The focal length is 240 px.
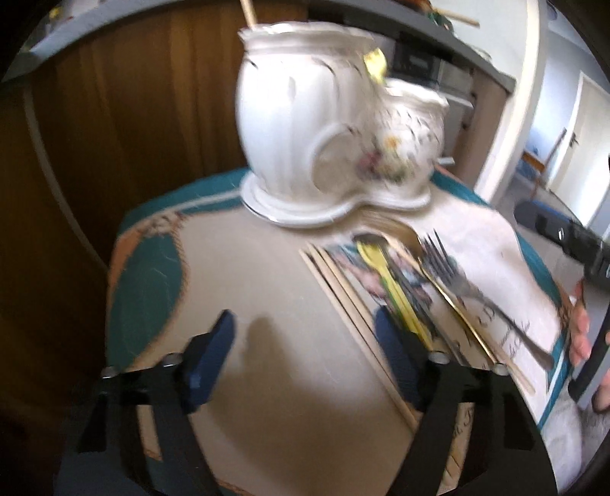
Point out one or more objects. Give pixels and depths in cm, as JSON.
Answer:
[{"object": "yellow-green utensil", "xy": [386, 283], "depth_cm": 16.0}, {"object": "gold utensil", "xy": [450, 304], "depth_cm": 14.9}, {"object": "silver fork", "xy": [476, 293], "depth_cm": 15.6}, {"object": "small cloth-covered table", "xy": [236, 304], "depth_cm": 14.4}, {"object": "white twin-pot ceramic utensil holder", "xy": [327, 141], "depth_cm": 12.6}]

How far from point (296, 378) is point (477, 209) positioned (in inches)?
11.24

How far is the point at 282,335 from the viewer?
0.133 m

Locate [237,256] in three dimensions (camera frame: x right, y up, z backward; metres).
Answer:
(-0.050, -0.003, -0.170)

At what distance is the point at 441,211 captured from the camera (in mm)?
226

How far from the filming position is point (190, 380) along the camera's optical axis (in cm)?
6.2

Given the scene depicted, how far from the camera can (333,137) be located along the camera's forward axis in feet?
0.409

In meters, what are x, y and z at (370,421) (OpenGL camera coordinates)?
(0.035, -0.091, -0.099)

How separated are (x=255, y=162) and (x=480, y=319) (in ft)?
0.677

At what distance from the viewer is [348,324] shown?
140mm

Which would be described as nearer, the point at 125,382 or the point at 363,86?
the point at 125,382

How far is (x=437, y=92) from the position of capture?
452 millimetres

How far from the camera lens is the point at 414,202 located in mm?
197

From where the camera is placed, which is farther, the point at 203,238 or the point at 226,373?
the point at 203,238

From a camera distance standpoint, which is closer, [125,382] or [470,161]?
[125,382]

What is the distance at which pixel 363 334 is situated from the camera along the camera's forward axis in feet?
0.443

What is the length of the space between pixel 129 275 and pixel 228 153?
0.966 ft

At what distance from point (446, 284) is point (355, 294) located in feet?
0.261
